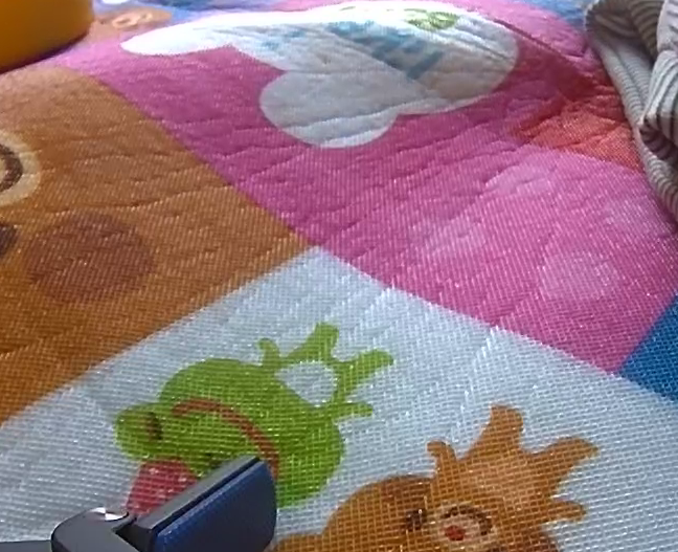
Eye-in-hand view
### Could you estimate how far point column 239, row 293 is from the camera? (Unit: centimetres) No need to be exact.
21 cm.

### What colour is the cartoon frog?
Bright green

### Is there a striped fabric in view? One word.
Yes

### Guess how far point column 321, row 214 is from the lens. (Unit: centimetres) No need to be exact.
24 cm.

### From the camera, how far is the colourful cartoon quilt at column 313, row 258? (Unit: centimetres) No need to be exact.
22 cm.

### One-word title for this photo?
Quilt

